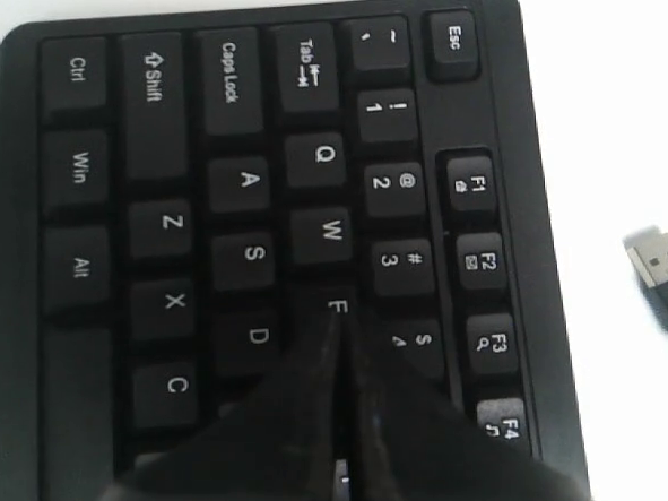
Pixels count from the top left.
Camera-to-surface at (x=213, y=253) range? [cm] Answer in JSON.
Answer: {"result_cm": 13.3}
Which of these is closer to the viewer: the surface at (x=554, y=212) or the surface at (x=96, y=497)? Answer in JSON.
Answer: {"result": "surface at (x=96, y=497)"}
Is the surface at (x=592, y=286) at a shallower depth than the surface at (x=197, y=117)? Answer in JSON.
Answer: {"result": false}
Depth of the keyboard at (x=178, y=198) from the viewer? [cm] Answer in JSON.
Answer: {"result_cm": 13.5}
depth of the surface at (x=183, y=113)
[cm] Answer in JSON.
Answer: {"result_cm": 13.7}
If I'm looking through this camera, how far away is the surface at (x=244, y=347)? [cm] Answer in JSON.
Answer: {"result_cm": 13.1}
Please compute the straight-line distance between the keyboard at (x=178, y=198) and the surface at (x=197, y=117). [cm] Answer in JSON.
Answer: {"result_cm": 2.1}
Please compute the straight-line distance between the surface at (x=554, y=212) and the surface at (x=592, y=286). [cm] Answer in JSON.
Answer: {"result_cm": 2.3}
